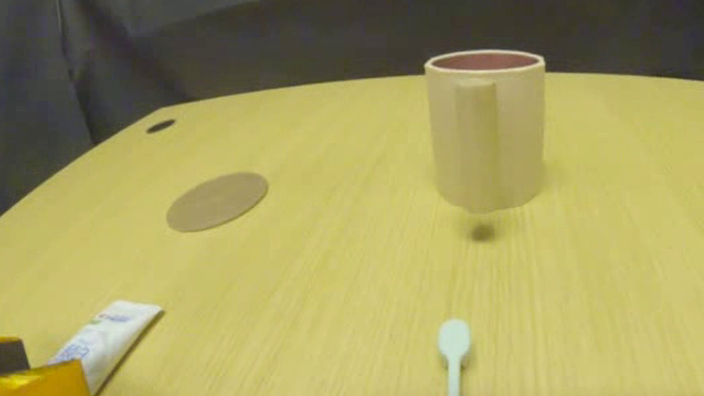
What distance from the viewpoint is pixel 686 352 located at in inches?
4.98

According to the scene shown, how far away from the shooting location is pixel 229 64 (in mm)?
692

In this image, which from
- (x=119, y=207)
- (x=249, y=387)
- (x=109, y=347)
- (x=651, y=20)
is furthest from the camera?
(x=651, y=20)

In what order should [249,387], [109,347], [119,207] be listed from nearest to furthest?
1. [249,387]
2. [109,347]
3. [119,207]

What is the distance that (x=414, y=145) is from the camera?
14.60 inches

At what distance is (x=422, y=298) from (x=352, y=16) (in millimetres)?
535

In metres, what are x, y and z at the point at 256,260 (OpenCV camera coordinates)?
(-0.062, 0.043, 0.261)

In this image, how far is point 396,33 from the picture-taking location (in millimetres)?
586

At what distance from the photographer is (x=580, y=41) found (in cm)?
50.1

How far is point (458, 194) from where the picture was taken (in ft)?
0.833

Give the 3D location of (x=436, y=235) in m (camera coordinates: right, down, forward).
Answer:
(0.050, 0.025, 0.247)

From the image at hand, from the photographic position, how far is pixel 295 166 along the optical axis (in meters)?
0.380

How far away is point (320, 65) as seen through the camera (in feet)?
2.129

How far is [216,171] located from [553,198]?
311 millimetres

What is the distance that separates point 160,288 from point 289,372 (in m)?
0.129

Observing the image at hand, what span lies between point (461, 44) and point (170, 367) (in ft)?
1.871

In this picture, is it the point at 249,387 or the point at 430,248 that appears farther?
the point at 430,248

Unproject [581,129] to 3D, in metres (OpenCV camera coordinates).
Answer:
(0.211, -0.078, 0.350)

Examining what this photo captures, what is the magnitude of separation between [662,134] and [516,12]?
30.8cm

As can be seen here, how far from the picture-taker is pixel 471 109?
195mm

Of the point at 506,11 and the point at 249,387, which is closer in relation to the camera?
the point at 249,387

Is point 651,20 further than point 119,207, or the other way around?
point 651,20

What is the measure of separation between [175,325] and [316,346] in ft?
0.306
